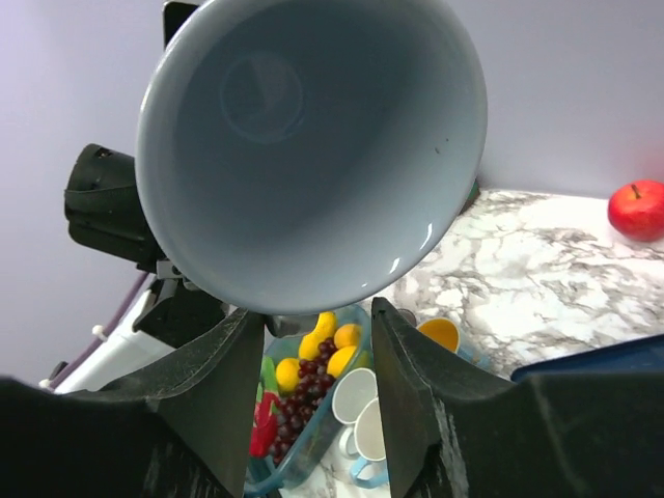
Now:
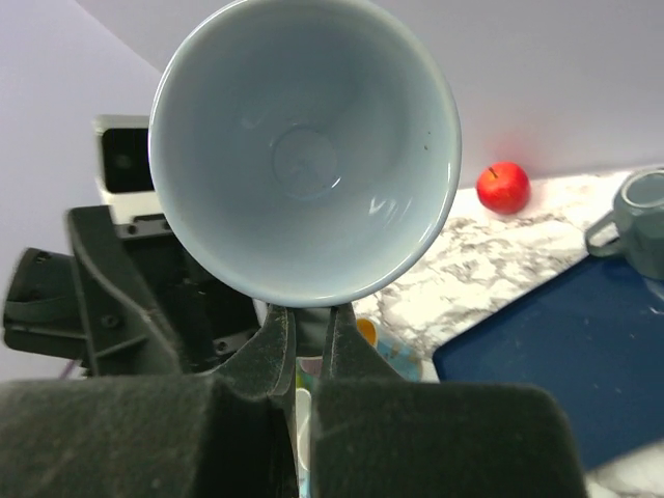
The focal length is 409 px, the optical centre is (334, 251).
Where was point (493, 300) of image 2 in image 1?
[596, 334]
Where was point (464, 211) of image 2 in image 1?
[584, 223]
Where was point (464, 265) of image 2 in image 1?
[570, 285]
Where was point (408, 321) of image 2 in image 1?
[491, 328]
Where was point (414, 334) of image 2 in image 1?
[495, 344]
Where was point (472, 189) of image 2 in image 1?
[600, 200]
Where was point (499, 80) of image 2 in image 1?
out of view
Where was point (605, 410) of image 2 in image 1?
out of view
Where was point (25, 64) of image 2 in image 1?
out of view
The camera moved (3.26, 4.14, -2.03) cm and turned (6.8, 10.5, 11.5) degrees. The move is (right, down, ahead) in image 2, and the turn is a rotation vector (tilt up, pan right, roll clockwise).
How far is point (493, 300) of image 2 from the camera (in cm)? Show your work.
In image 1: (596, 334)
Lens distortion: small
Without the rotation = (596, 334) rotated by (-6.8, -10.5, -11.5) degrees = (520, 332)
Shift in y = 332 - 300 = 32 px
Pixels from centre = 332 - 251 = 81 px
Depth = (focal length × move down - pixels from centre × move ahead) / shift = (409 × 4.14 - 81 × (-2.03)) / 32 = (1693.26 - (-164.43)) / 32 = 1857.69 / 32 = 58.1 cm
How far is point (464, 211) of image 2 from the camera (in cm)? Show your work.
In image 1: (584, 223)
Lens distortion: small
Without the rotation = (584, 223) rotated by (-6.8, -10.5, -11.5) degrees = (485, 234)
Shift in y = 234 - 211 = 23 px
Pixels from centre = 234 - 251 = -17 px
Depth = (focal length × move down - pixels from centre × move ahead) / shift = (409 × 4.14 - (-17) × (-2.03)) / 23 = (1693.26 - 34.51) / 23 = 1658.75 / 23 = 72.1 cm
